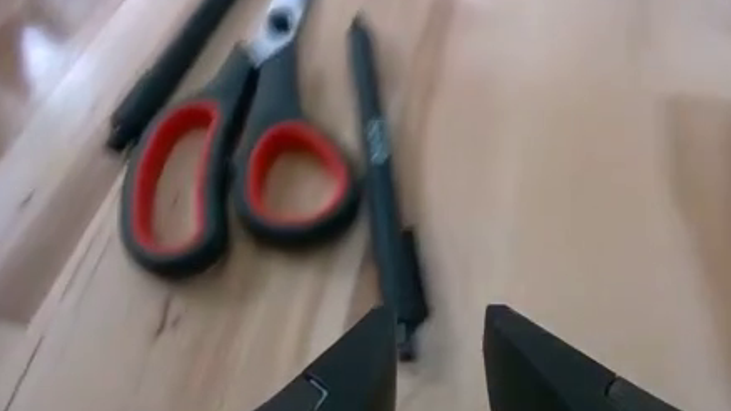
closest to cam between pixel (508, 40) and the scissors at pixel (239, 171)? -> The scissors at pixel (239, 171) is nearer the lens.
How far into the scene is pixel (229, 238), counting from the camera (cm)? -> Roughly 17.1 centimetres.
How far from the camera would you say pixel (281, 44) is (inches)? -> About 8.7 inches.
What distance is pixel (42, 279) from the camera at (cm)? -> Estimated at 16.5 centimetres.
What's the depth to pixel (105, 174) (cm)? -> Roughly 19.0 centimetres from the viewpoint.
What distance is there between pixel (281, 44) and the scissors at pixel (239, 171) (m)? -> Close to 0.069 metres.
